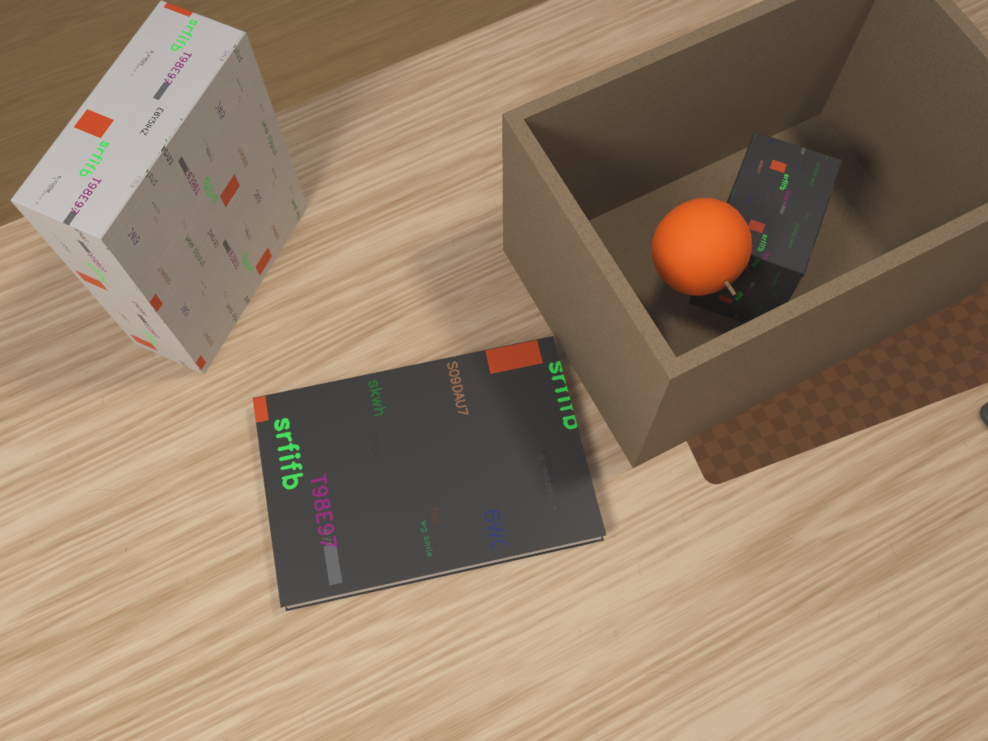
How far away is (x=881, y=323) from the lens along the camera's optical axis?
2.208 ft

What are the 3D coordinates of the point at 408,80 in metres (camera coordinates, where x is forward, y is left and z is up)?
(0.824, 0.072, 0.246)

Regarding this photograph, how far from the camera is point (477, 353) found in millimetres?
709

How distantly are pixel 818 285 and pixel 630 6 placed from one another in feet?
0.997

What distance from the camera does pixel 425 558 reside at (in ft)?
2.140

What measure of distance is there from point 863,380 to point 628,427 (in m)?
0.193

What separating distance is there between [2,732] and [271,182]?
0.408 meters

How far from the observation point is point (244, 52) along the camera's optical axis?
59.9 centimetres

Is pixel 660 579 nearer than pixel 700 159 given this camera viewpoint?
Yes

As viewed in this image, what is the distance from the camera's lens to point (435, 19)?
79.95 inches

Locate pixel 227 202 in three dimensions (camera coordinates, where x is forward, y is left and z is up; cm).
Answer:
(65.4, 17.9, 11.2)

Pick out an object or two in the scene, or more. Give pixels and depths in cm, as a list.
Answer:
- book (423,473): 67.5 cm

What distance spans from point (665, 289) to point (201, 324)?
0.343 meters

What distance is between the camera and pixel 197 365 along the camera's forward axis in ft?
2.316

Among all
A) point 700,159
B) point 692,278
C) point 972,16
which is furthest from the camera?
point 972,16

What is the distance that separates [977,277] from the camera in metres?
0.698

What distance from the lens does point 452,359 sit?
707 mm

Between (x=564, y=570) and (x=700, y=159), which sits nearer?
(x=564, y=570)
